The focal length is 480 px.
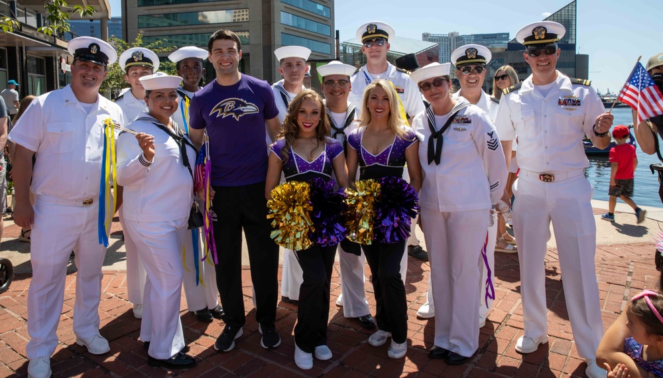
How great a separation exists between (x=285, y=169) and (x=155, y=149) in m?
0.97

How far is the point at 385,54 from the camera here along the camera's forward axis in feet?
17.3

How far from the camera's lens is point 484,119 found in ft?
11.8

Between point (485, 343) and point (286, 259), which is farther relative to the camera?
point (286, 259)

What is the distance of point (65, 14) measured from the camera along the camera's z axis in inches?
235

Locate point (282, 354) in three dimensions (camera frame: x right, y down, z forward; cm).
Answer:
(-39, 132, 385)

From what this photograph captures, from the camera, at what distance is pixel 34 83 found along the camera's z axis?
2158 cm

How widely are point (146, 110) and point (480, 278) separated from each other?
322 centimetres

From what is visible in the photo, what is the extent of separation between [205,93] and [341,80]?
1.19 m

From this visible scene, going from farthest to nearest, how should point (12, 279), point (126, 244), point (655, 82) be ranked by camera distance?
point (12, 279) → point (126, 244) → point (655, 82)

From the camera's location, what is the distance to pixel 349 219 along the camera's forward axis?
364 cm

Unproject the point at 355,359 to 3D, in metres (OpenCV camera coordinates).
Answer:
(0.19, 1.32, 3.75)

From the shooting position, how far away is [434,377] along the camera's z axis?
3482 millimetres

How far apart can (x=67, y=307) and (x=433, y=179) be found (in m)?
3.76

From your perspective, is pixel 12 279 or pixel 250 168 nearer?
pixel 250 168

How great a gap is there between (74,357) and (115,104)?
2.07 metres

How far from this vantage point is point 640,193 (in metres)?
17.9

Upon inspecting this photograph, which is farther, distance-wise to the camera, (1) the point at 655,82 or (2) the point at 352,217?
(2) the point at 352,217

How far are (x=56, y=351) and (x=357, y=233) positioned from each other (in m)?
2.63

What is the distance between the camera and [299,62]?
4.88 meters

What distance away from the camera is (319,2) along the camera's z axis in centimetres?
7619

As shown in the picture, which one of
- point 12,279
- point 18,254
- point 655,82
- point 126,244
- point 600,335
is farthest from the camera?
point 18,254

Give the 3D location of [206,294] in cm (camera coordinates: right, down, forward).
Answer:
(-120, 102, 465)
